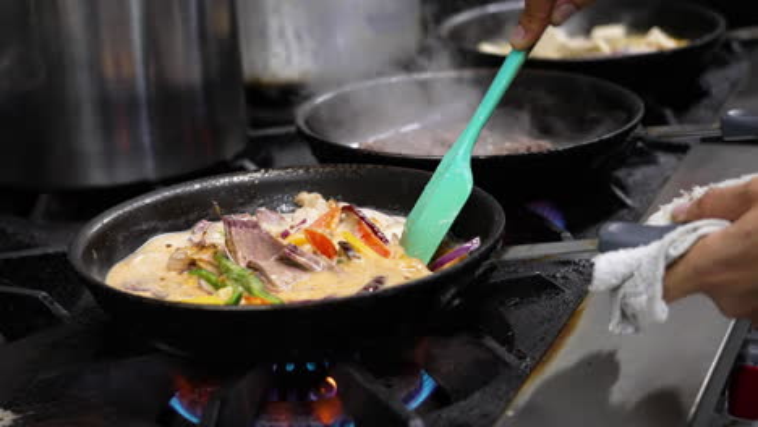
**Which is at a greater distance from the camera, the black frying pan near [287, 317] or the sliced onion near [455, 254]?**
The sliced onion.

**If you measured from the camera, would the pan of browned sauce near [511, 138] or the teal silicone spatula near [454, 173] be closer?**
The teal silicone spatula.

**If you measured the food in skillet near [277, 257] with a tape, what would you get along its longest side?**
Approx. 24.6 centimeters.

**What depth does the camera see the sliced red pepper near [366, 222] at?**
Approx. 98.9 centimeters.

